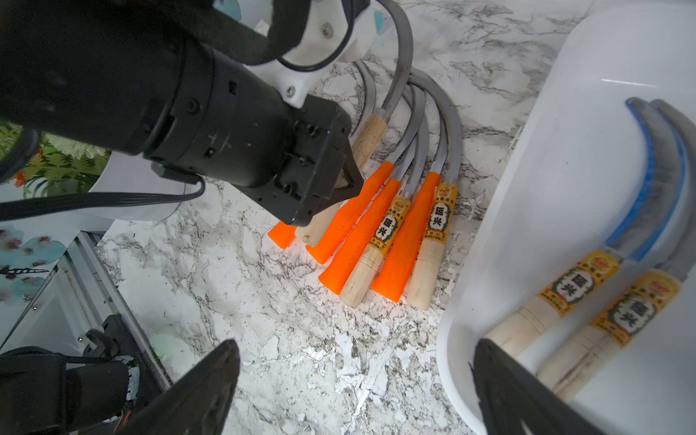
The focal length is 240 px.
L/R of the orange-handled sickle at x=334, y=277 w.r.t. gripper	left
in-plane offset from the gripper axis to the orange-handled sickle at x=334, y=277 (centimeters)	left 1.8 / down 9.3
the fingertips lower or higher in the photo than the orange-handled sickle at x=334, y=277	lower
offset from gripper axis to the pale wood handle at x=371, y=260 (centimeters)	right 2.2 / down 7.0
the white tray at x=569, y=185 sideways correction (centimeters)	right 21.9
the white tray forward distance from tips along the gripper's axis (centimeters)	17.1
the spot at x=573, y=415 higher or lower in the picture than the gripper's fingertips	lower
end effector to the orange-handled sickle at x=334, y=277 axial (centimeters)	15.5
